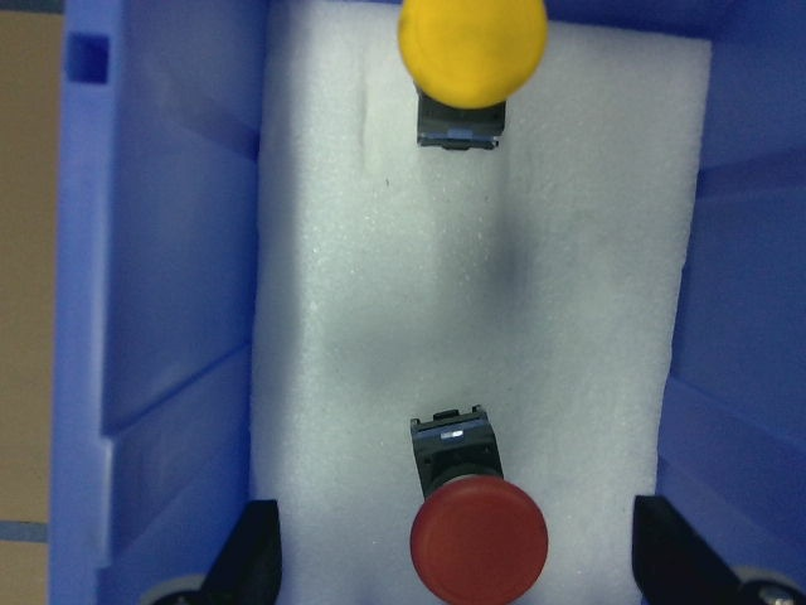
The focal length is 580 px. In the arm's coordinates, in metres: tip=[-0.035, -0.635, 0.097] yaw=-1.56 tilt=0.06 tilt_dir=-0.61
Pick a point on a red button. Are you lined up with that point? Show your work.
Red button: pixel (480, 536)
Where the gripper would land: (451, 514)
Error right in the picture ≈ 0.008 m
Error up in the picture ≈ -0.006 m
Picture right, in the arm's axes = (cos(yaw), sin(yaw)) = (cos(-1.56), sin(-1.56)) = (0.011, -1.000)
Picture up, in the arm's axes = (-sin(yaw), cos(yaw)) = (1.000, 0.011)
Move = error right * picture right + error up * picture up = 0.008 * (0.011, -1.000) + (-0.006) * (1.000, 0.011) = (-0.006, -0.008) m
New position = tip + move = (-0.035, -0.635) + (-0.006, -0.008) = (-0.041, -0.643) m
Distance to move = sqrt((-0.006)^2 + (-0.008)^2) = 0.010 m
Lined up (within 0.02 m)? 0.010 < 0.02, so yes
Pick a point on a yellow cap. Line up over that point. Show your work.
Yellow cap: pixel (471, 51)
Where the gripper would land: (451, 514)
Error right in the picture ≈ 0.006 m
Error up in the picture ≈ 0.121 m
Picture right, in the arm's axes = (cos(yaw), sin(yaw)) = (cos(-1.56), sin(-1.56)) = (0.011, -1.000)
Picture up, in the arm's axes = (-sin(yaw), cos(yaw)) = (1.000, 0.011)
Move = error right * picture right + error up * picture up = 0.006 * (0.011, -1.000) + 0.121 * (1.000, 0.011) = (0.121, -0.005) m
New position = tip + move = (-0.035, -0.635) + (0.121, -0.005) = (0.086, -0.640) m
Distance to move = sqrt(0.121^2 + (-0.005)^2) = 0.121 m
Already lined up (within 0.02 m)? 0.121 >= 0.02, so no
